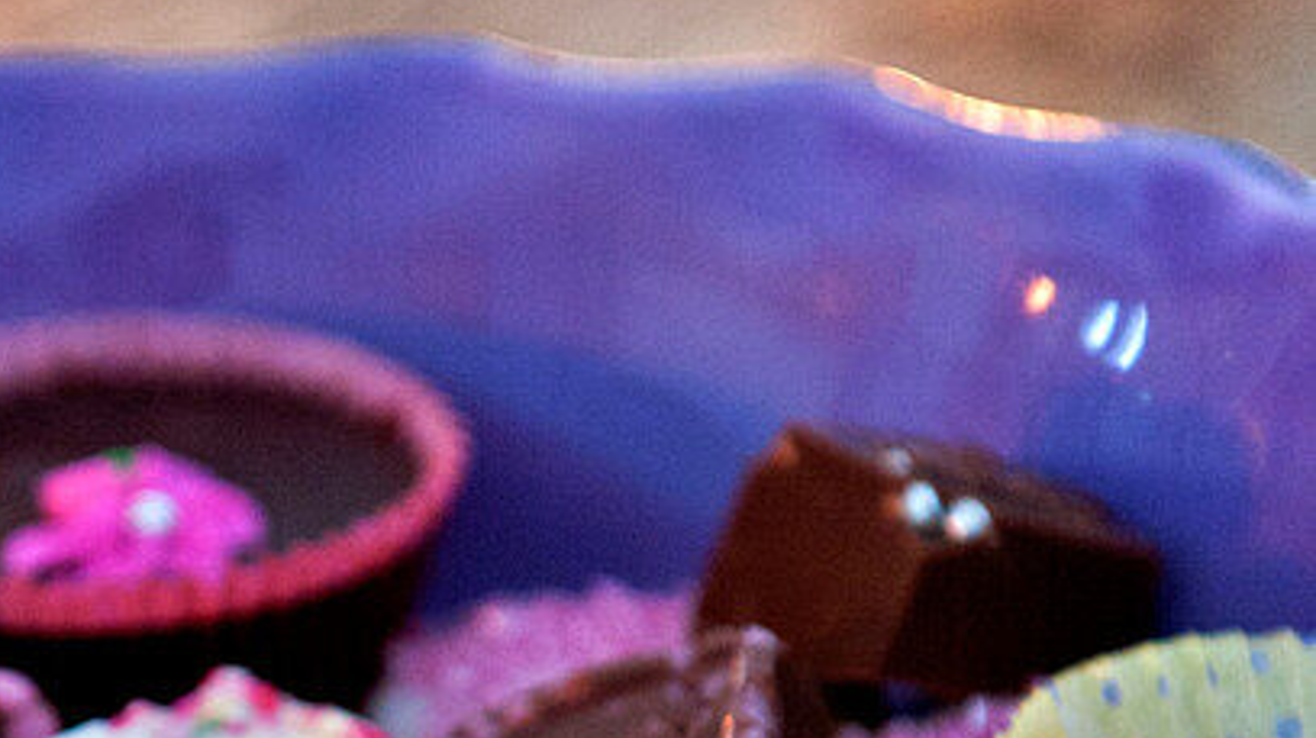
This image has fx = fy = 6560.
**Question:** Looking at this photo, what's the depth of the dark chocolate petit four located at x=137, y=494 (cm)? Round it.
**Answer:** 48

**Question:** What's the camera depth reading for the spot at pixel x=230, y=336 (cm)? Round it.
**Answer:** 49

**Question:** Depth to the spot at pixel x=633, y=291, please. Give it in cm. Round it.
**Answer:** 49

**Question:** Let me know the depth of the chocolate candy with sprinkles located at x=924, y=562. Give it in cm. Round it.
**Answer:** 45

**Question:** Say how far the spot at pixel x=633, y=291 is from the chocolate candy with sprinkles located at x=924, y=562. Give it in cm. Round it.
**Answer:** 5

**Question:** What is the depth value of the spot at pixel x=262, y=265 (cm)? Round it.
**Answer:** 49

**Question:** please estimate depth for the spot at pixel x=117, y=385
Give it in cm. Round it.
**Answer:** 49

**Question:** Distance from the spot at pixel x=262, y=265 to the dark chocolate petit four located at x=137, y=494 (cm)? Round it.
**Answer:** 3

